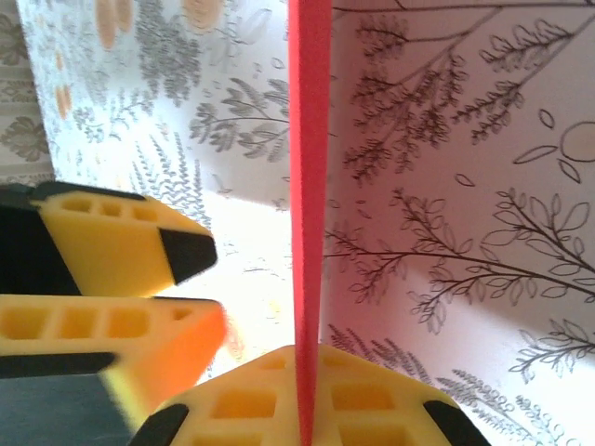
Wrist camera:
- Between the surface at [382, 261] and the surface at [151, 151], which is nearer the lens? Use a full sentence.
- Measured from the camera, the closer of the surface at [151, 151] and the surface at [382, 261] is the surface at [382, 261].
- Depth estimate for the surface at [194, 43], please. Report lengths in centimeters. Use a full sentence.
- The camera is separated from the surface at [194, 43] by 18.7 cm.
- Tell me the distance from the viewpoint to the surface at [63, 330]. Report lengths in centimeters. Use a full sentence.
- The range from the camera to the surface at [63, 330] is 8.9 cm.
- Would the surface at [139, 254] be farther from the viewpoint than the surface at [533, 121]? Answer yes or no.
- yes
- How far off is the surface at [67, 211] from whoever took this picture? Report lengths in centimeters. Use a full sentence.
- In this image, the depth of the surface at [67, 211] is roughly 13.0 cm.
